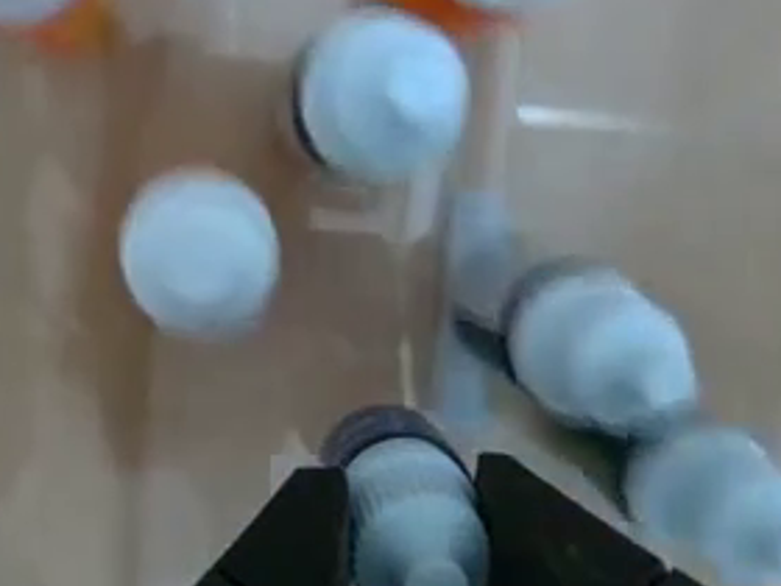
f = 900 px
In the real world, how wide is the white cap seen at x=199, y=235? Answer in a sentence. To fit around the white cap seen at x=199, y=235, the fingers should spread 17 mm.
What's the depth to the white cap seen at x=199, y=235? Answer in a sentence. In camera coordinates, the white cap seen at x=199, y=235 has a depth of 97 mm.
